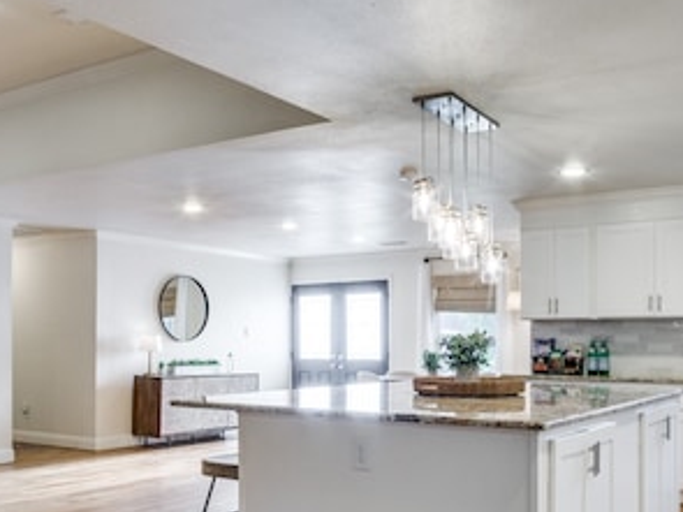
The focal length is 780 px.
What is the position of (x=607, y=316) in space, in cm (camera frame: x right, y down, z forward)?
(211, 49, 616)

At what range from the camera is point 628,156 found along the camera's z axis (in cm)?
501

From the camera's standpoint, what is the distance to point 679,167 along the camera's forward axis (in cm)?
534

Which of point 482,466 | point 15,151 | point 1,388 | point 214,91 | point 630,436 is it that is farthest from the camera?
point 1,388

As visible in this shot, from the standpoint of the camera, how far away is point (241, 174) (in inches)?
216

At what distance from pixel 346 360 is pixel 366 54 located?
7467mm

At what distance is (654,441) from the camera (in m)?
3.85

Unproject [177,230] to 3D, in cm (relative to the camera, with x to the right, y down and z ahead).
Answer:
(-172, -24, 835)

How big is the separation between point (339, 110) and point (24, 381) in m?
6.56

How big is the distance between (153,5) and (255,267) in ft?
25.0

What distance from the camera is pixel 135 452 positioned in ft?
26.5

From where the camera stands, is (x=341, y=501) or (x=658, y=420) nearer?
(x=341, y=501)

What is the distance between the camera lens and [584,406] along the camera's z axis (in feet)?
10.2

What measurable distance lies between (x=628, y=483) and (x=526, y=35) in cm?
203

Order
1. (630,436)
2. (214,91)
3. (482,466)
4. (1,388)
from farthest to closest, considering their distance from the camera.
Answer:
(1,388), (214,91), (630,436), (482,466)

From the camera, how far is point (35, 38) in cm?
464

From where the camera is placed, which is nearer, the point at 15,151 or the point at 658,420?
the point at 658,420

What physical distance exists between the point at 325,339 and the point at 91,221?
3.95 metres

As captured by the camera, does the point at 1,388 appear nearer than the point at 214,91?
No

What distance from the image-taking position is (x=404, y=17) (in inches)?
117

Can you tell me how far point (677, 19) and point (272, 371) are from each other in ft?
27.3

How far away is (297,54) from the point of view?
3.31 meters

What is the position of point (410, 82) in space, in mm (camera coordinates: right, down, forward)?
(313, -762, 3609)
